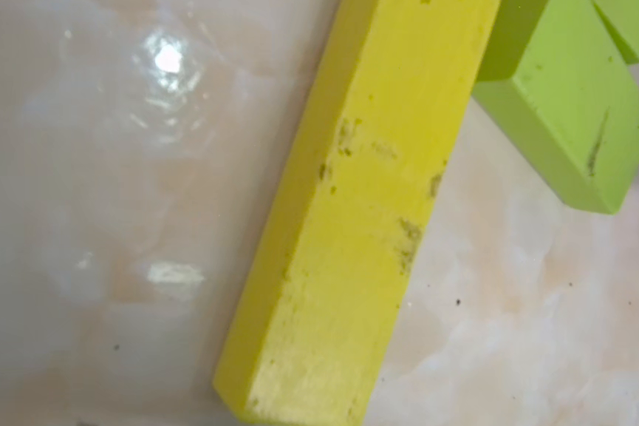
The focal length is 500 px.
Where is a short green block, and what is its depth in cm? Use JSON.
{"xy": [555, 88], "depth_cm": 11.3}
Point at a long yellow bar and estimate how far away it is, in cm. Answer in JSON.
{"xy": [313, 322], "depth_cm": 8.7}
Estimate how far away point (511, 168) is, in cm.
13.2
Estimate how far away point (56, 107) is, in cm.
7.4
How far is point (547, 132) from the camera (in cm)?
11.6
